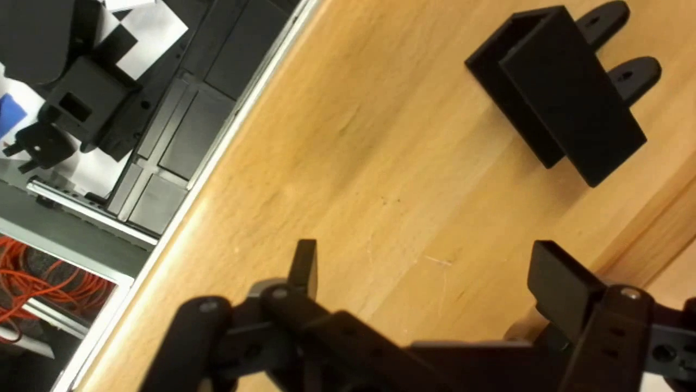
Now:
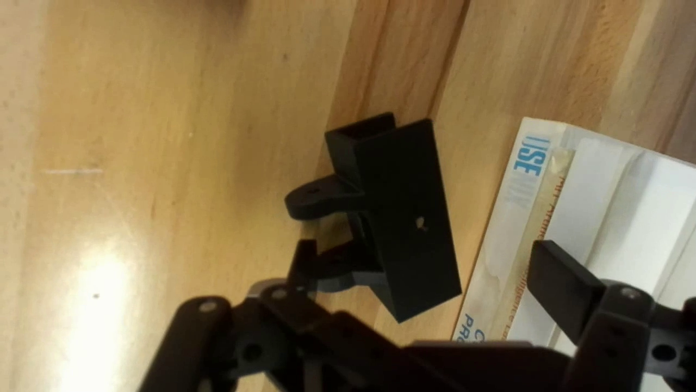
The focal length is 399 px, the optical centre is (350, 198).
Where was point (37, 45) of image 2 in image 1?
[464, 193]
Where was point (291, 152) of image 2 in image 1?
hidden
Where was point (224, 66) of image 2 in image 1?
[544, 230]
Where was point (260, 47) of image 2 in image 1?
[567, 226]
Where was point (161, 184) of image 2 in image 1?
[473, 282]
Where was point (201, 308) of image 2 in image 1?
on the gripper
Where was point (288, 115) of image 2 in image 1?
hidden
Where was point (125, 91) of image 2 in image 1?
[488, 228]
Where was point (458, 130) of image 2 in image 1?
hidden
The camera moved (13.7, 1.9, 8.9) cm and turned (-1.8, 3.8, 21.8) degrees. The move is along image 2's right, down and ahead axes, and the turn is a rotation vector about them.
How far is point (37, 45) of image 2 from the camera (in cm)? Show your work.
Match in image 1: (464, 193)
Lens distortion: small
Without the rotation = (464, 193) rotated by (1.8, -3.8, -21.8) degrees = (425, 144)
Parallax in x = 425 − 37 = 388 px
Pixels from centre = 425 − 350 = 75 px
Depth = (focal length × move right − pixels from centre × move ahead) ÷ parallax = (399 × 13.7 − 75 × 8.9) ÷ 388 = (5466.3 − 667.5) ÷ 388 = 4798.8 ÷ 388 = 12.4 cm
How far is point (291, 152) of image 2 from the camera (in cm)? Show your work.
Match in image 1: hidden, so can't triangulate
Estimated depth ≈ 15.8 cm
